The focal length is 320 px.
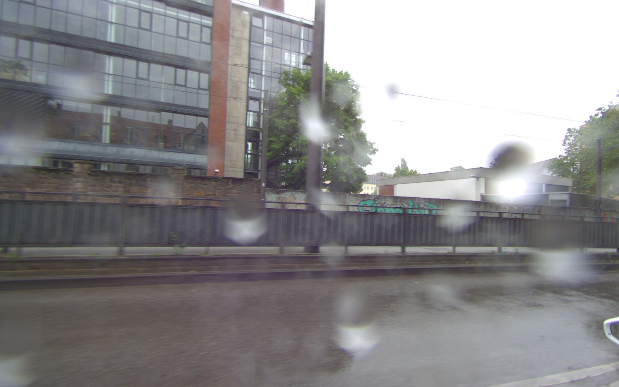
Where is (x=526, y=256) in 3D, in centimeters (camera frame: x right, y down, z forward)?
(521, 142, 771)

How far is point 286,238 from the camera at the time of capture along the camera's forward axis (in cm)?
675

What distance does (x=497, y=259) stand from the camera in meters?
7.34

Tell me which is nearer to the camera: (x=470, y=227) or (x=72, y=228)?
(x=72, y=228)

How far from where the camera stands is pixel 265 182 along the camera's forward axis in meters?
15.5

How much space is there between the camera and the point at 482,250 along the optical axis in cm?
777

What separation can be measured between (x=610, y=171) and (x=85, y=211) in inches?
1917

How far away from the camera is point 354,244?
22.3 ft

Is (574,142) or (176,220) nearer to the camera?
(176,220)

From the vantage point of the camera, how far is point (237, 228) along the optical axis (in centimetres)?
612

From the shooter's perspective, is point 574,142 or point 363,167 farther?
point 574,142

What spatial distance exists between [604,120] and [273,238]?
47.9 m

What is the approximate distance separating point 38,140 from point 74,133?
1816 mm

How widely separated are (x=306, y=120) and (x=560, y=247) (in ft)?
24.8

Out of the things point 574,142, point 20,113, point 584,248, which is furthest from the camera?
point 574,142

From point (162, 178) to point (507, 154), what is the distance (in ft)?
226

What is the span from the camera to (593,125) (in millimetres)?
41637

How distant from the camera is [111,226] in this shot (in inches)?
216

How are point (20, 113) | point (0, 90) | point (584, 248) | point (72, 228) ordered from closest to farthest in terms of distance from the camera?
point (72, 228), point (584, 248), point (0, 90), point (20, 113)

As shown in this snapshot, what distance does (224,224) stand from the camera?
19.9 feet

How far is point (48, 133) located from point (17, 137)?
1.47 m

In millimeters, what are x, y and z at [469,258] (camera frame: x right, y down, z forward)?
(3559, 1349, 7156)

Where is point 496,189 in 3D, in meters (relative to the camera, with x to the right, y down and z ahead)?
(16.23, -0.54, 27.96)
